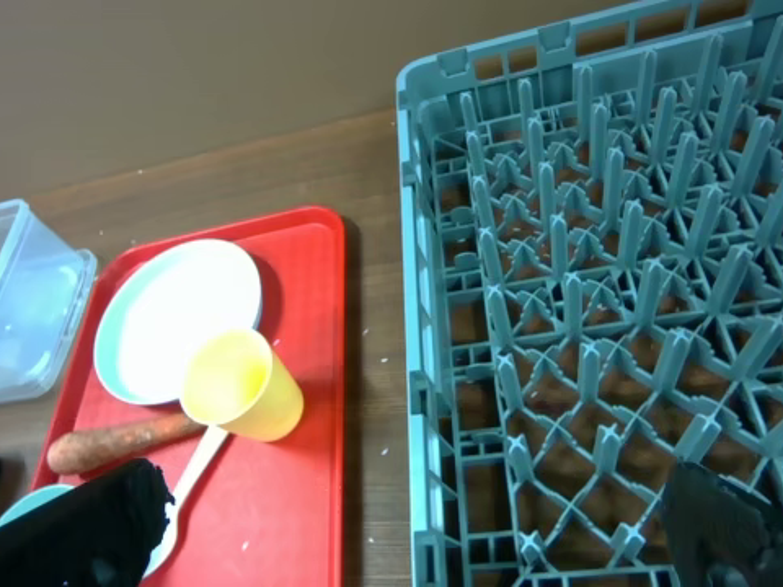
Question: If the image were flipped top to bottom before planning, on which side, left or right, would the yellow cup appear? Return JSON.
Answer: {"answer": "left"}

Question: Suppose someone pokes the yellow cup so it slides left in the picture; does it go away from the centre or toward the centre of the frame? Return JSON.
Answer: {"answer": "away from the centre"}

